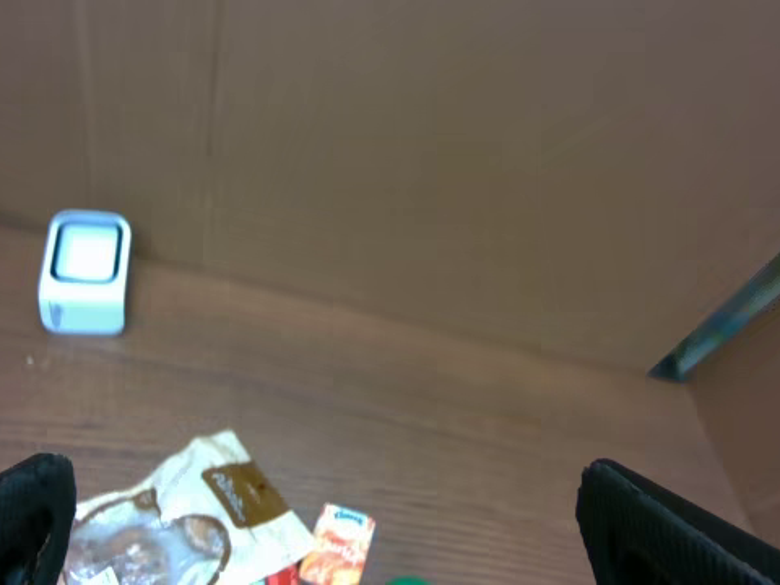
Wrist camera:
1. Which way should you move, and how far in each direction, so you point directly at the packet at <335, 561>? Use millimetres. Answer in JSON. Positive means right and up.
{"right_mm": 4, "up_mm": -344}
2. Can you tell how far the packet at <335, 561> is from the camera? Use millimetres. Answer in JSON.
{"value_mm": 469}
